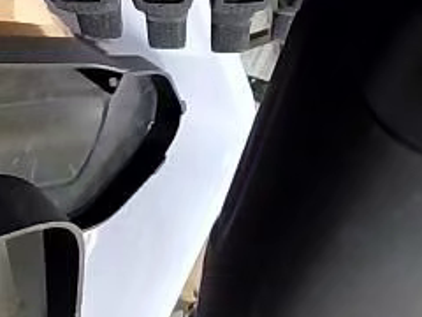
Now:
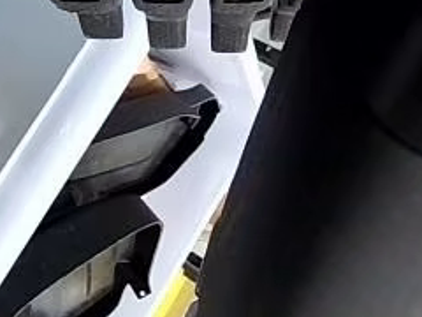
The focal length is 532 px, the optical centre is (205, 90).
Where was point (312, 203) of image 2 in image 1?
on the gripper
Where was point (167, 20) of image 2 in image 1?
on the gripper
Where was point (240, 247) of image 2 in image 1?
on the gripper
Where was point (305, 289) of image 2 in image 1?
on the gripper
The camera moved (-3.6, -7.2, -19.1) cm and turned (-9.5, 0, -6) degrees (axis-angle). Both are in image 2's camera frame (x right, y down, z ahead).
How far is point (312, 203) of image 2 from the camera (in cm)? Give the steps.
Same point in image 1: it moves with the camera, so can't triangulate
Depth ≈ 5.7 cm
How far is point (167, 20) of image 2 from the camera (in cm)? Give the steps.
Same point in image 1: it moves with the camera, so can't triangulate
Depth ≈ 14.2 cm
